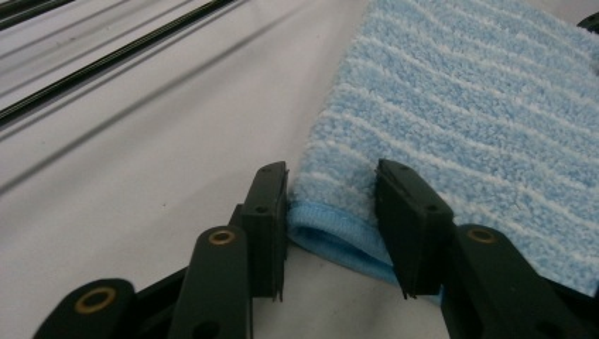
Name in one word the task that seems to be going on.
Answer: Grasping
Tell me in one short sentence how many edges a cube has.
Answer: A cube has twelve edges.
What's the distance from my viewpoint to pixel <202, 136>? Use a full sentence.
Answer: The camera sees pixel <202, 136> at a depth of 12.6 cm.
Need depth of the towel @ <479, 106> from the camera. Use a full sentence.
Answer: The distance from the camera to the towel @ <479, 106> is 11.2 cm.
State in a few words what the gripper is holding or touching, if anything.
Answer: The corner of a striped blue cloth.
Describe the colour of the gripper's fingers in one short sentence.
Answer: The gripper's fingers are black.
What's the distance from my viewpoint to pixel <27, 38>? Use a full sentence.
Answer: The image puts pixel <27, 38> at a depth of 13.5 cm.
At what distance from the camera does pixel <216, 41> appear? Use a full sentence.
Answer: The range from the camera to pixel <216, 41> is 14.8 cm.
